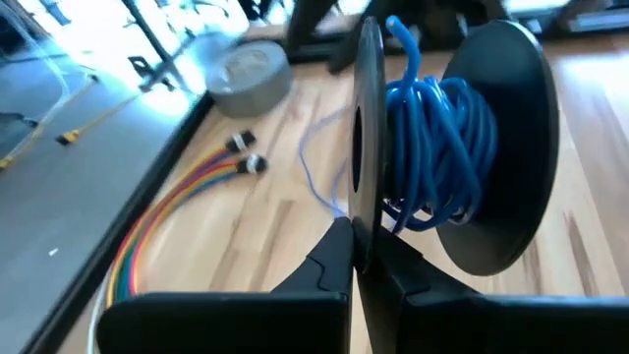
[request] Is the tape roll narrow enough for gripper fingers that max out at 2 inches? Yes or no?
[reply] No
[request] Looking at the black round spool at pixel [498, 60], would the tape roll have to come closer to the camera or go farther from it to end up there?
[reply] Closer
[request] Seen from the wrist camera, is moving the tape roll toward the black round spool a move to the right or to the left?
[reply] Right
